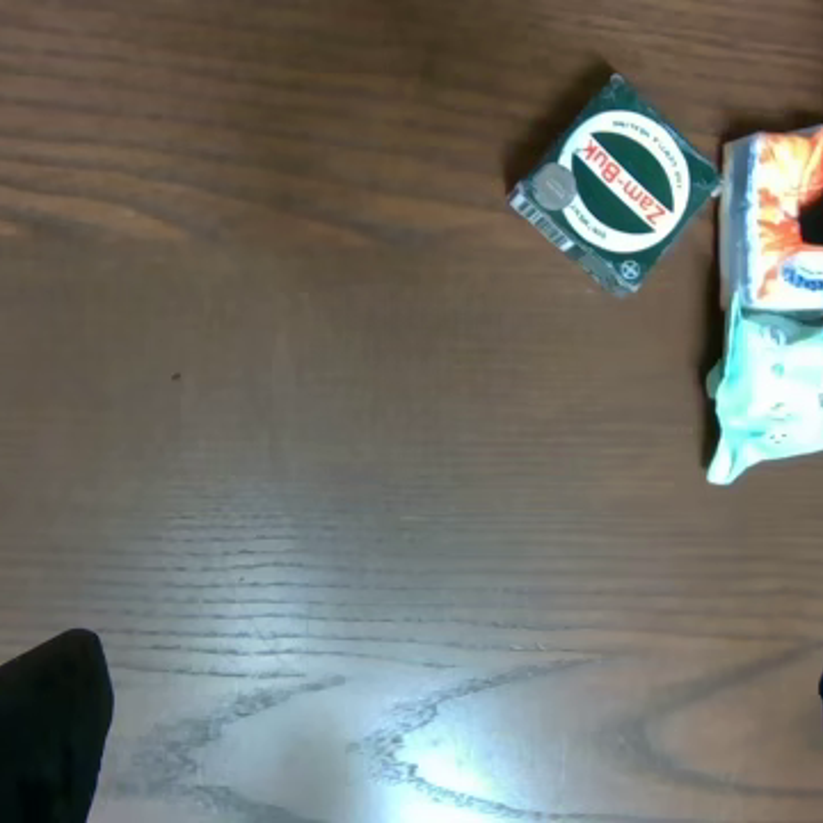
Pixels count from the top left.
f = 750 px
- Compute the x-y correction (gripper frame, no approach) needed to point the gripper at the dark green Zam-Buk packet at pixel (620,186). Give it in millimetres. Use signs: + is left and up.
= (-64, 23)
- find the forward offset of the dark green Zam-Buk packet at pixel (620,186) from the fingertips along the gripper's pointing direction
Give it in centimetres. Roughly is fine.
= 24
